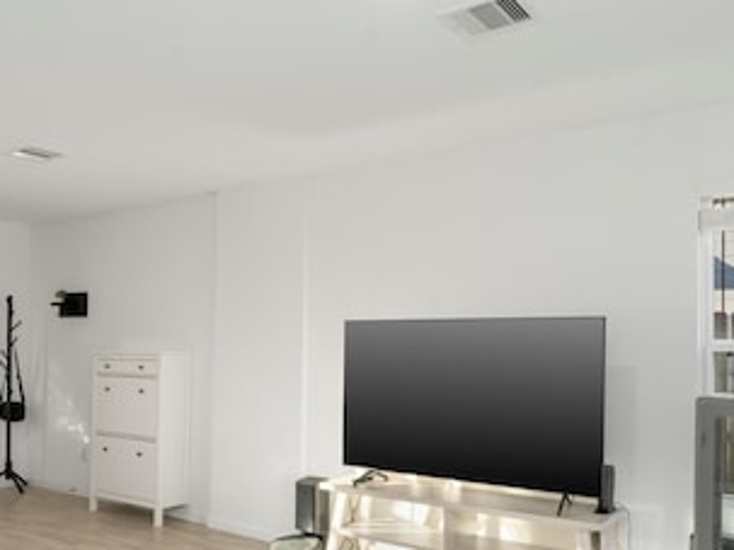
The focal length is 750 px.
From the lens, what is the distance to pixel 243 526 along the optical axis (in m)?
5.20

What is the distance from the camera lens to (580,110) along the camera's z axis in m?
3.65

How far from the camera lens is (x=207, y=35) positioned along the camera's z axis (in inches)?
111

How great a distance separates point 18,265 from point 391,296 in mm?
4239

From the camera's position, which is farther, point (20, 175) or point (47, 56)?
point (20, 175)

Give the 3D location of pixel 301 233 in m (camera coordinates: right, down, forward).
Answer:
(-0.43, -0.26, 5.07)

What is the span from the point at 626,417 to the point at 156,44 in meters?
2.69

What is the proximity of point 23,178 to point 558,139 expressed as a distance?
3520 millimetres

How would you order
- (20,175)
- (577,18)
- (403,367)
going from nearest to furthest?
(577,18)
(403,367)
(20,175)

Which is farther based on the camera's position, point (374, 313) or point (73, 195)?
point (73, 195)

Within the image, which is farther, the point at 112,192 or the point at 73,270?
the point at 73,270

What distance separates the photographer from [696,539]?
311cm

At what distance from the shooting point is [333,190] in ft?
16.2

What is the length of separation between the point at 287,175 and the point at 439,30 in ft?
8.04

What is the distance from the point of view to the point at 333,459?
4.78m

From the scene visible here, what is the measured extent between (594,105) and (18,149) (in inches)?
126

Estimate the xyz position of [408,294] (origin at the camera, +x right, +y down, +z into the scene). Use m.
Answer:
(0.25, 0.13, 4.50)

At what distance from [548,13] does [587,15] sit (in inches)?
5.3

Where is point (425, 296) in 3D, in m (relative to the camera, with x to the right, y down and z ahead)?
(0.34, 0.14, 4.42)

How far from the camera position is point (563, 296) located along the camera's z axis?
154 inches

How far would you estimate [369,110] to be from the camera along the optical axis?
366 cm

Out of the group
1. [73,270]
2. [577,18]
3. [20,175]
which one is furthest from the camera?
[73,270]

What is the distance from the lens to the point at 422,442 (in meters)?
3.92
